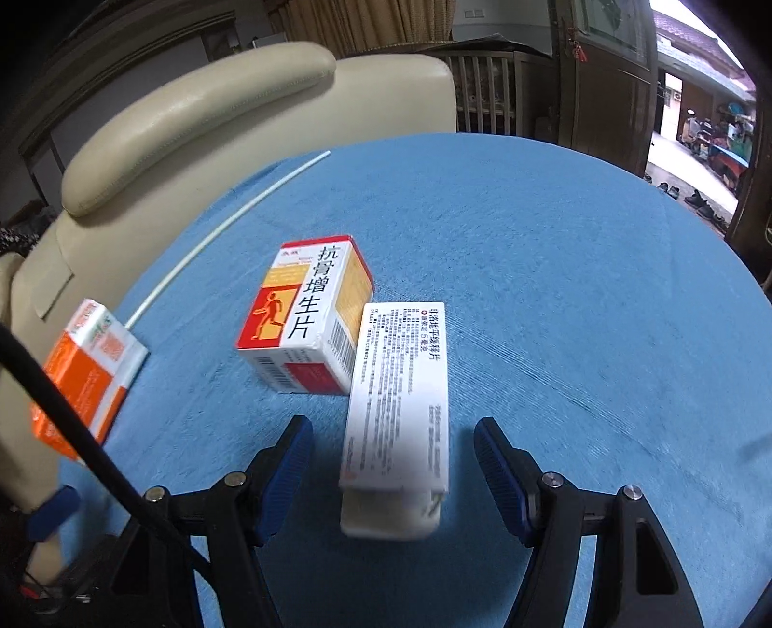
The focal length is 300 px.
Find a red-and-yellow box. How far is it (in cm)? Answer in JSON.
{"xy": [298, 336], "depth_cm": 12.3}
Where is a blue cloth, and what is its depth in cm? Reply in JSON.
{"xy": [612, 334], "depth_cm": 14.8}
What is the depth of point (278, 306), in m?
0.137
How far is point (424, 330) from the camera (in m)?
0.153
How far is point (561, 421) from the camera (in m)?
0.126
